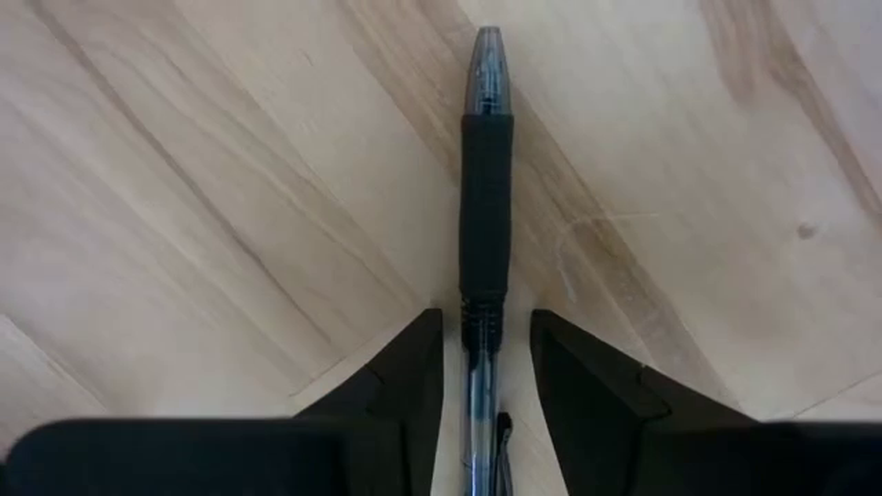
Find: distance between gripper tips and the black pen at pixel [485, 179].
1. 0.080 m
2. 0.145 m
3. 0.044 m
3.
